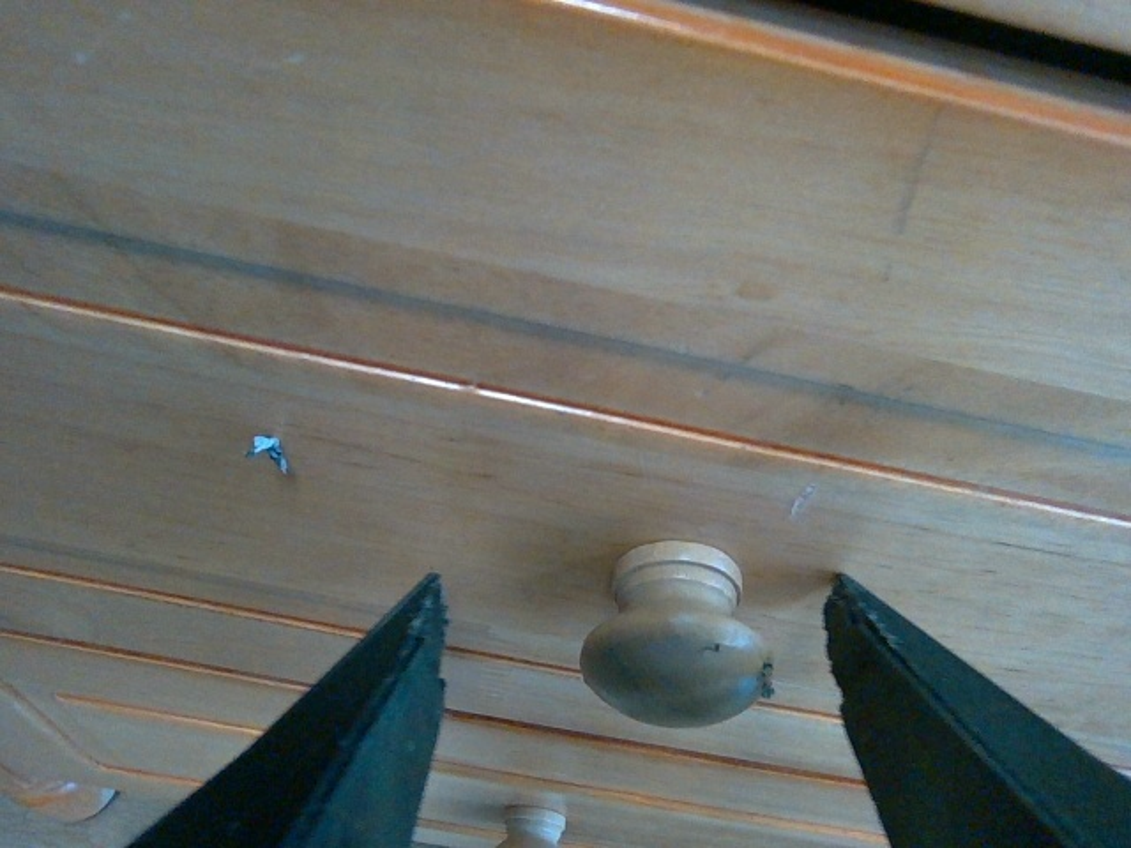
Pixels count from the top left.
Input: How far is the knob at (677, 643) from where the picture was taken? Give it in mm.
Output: 87 mm
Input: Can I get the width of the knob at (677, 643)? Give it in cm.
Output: 2.2 cm
